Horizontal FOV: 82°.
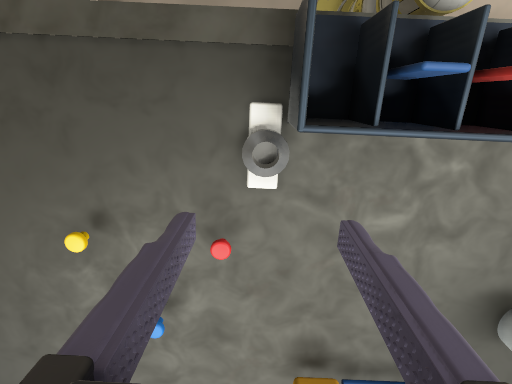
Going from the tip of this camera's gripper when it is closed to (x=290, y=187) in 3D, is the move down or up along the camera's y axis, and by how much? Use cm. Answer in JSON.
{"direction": "up", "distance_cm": 2.8}

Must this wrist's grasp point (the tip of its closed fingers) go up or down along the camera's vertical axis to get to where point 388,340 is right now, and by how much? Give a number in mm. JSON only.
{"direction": "down", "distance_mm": 29}

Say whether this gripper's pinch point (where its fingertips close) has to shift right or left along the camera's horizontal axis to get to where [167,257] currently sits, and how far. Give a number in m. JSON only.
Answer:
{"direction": "left", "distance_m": 0.042}

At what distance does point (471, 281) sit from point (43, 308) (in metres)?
0.722

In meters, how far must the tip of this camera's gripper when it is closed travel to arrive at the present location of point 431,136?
0.219

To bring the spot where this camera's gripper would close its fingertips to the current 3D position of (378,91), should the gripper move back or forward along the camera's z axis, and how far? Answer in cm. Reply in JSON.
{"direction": "forward", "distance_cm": 12.6}

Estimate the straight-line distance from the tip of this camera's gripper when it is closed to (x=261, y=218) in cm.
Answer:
28.1

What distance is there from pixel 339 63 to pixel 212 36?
0.164 m

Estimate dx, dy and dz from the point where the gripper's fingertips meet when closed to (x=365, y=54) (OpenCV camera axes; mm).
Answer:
(119, -179, 169)

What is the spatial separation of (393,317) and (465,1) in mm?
798

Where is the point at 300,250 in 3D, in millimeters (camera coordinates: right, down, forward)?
(70, 93, 463)

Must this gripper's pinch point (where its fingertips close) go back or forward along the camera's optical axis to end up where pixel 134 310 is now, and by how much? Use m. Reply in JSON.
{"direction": "back", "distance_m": 0.078}

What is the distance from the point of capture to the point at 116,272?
483mm

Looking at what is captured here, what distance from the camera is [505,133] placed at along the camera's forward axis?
0.293 meters

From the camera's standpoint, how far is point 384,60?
0.930 ft

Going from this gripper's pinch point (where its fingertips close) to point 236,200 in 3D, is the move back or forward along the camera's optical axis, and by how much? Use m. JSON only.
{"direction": "forward", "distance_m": 0.272}

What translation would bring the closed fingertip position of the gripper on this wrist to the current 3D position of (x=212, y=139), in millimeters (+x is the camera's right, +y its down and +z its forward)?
(-68, -95, 245)

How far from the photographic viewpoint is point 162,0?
1150mm

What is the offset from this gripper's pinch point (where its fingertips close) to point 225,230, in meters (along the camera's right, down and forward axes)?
(-0.054, 0.038, 0.288)

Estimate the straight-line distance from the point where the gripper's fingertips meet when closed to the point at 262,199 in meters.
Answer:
0.271
